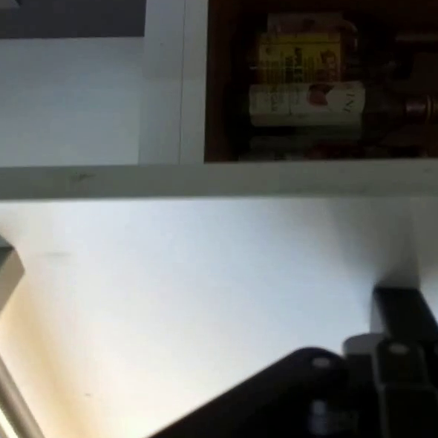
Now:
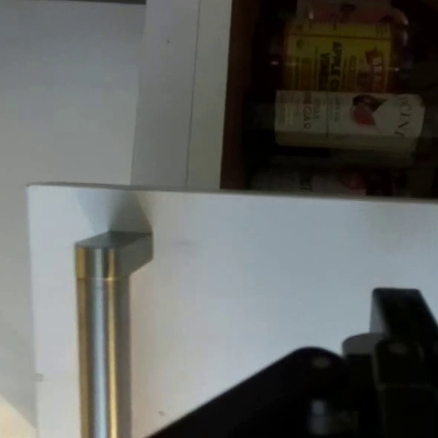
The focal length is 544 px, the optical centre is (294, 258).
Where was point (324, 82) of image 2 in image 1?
[290, 79]
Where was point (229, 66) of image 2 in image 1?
[208, 61]
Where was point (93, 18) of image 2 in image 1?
[103, 51]
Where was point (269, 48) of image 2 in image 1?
[244, 57]
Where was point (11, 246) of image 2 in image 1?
hidden
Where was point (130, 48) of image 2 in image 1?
[135, 73]
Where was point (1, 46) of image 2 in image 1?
[28, 78]
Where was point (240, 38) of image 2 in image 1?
[217, 44]
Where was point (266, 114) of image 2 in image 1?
[243, 102]
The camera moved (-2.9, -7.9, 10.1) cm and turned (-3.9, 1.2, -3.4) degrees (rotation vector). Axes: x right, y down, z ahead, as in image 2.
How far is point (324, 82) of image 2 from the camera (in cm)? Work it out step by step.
Match in image 1: (290, 79)
Lens distortion: small
Without the rotation = (290, 79) rotated by (3.9, -1.2, 3.4) degrees = (290, 37)
Shift in y = 37 - 82 = -45 px
Pixels from centre = 37 - 258 = -221 px
Depth = (focal length * move down - pixels from centre * move ahead) / shift = (544 * (-7.9) - (-221) * 10.1) / (-45) = (-4297.6 - (-2232.1)) / (-45) = -2065.5 / (-45) = 45.9 cm
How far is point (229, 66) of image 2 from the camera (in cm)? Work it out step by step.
Match in image 1: (208, 61)
Lens distortion: small
Without the rotation = (208, 61) rotated by (3.9, -1.2, 3.4) degrees = (207, 12)
Shift in y = 12 - 66 = -54 px
Pixels from centre = 12 - 258 = -246 px
Depth = (focal length * move down - pixels from centre * move ahead) / shift = (544 * (-7.9) - (-246) * 10.1) / (-54) = (-4297.6 - (-2484.6)) / (-54) = -1813 / (-54) = 33.6 cm
